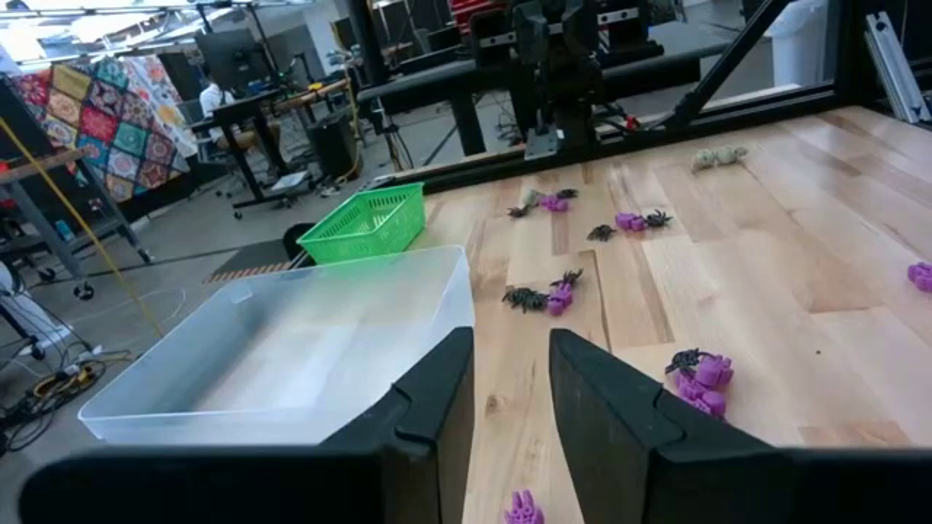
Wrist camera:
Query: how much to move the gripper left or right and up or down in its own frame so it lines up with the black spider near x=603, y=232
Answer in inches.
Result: The gripper should go 5.0 inches right and 3.1 inches down.
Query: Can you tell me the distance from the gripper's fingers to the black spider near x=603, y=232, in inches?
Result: I'd put it at 16.1 inches.
